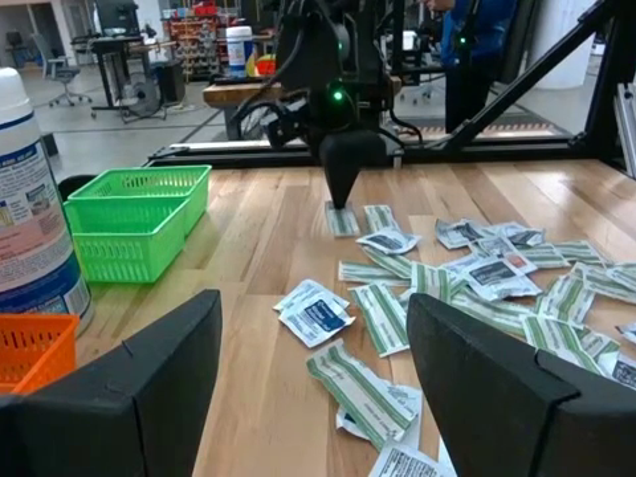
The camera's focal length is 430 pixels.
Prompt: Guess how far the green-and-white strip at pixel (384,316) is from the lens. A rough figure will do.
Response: 0.37 metres

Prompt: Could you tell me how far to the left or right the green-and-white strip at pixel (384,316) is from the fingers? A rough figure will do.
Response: right by 0.07 metres

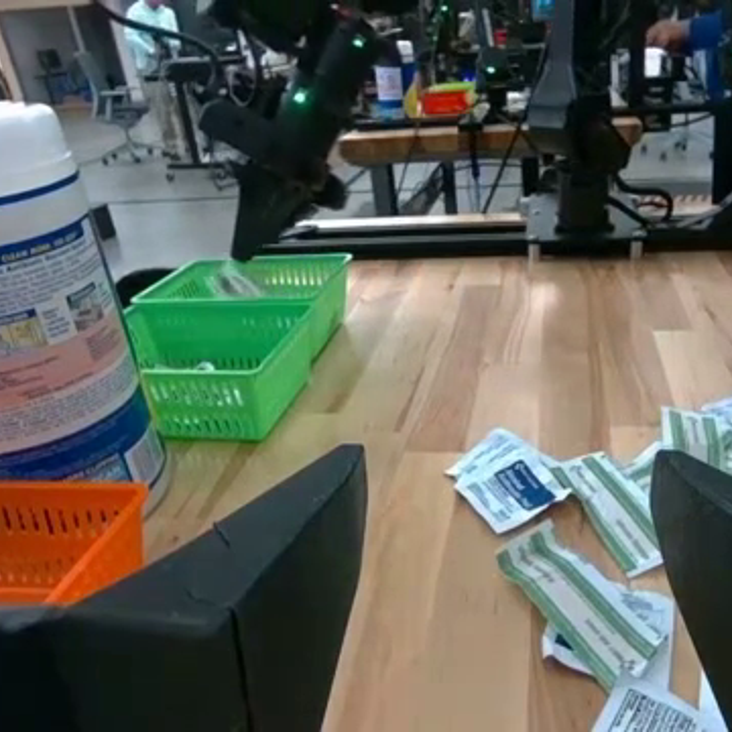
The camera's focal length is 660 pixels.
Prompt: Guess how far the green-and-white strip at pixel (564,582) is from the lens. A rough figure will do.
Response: 0.30 metres

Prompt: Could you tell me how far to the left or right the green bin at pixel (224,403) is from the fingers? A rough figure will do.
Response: left by 0.16 metres

